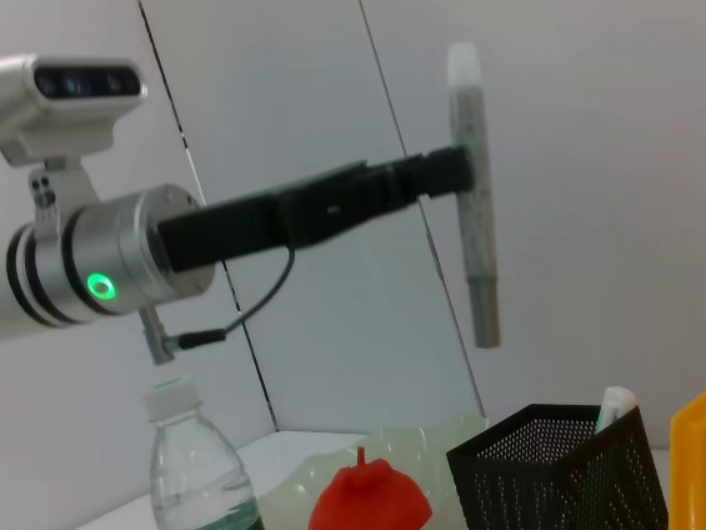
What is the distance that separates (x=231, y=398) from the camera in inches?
40.01

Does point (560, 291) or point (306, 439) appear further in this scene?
point (306, 439)

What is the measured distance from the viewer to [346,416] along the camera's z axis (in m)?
0.911

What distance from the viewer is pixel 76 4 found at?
97.0 centimetres

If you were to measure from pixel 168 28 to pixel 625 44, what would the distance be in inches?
25.32

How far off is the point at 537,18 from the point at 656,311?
0.240 m

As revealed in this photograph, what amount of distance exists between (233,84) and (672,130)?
0.546 metres

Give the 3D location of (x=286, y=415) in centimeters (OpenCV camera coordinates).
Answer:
(-8.8, 20.2, 101.7)

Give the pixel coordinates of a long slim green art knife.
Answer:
(471, 189)

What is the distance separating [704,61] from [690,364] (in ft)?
0.712

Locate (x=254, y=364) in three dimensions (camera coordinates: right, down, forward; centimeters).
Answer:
(-13.5, 13.6, 104.0)

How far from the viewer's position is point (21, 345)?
2.883 feet

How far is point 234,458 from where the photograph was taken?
0.471 meters

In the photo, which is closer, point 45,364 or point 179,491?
point 179,491

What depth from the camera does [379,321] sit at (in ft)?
2.681

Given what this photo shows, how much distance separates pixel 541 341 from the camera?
2.152 ft

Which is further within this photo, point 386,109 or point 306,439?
point 306,439

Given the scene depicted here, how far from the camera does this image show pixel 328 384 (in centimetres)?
92.4
